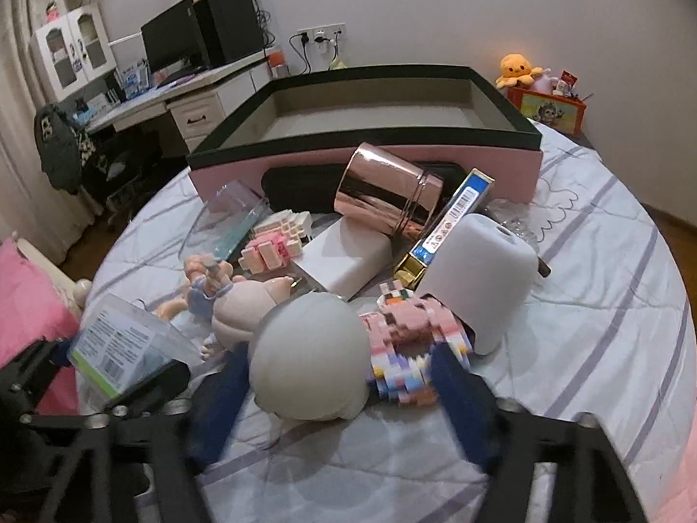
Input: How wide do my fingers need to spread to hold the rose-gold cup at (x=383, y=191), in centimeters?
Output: 5.1cm.
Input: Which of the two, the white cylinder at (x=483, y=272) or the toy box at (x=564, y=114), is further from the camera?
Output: The toy box.
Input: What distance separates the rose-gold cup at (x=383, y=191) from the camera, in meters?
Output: 0.155m.
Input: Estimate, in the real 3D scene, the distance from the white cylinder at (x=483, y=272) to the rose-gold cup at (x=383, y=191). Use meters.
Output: 0.067m.
